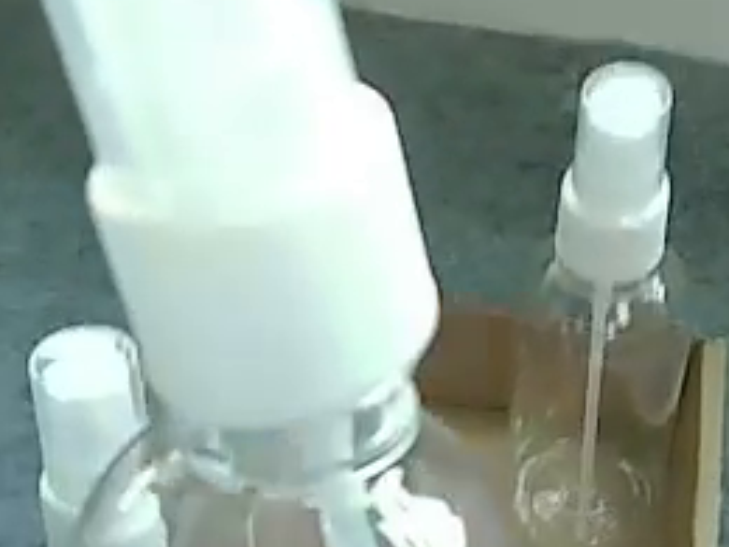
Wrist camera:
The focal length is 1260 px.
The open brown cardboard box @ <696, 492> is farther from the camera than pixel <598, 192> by 5 cm.
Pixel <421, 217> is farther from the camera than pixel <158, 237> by 34 cm.
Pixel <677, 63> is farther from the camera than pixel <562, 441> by 16 cm.
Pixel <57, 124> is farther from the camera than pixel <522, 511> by 13 cm.
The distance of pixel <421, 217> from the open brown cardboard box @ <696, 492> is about 16 cm.
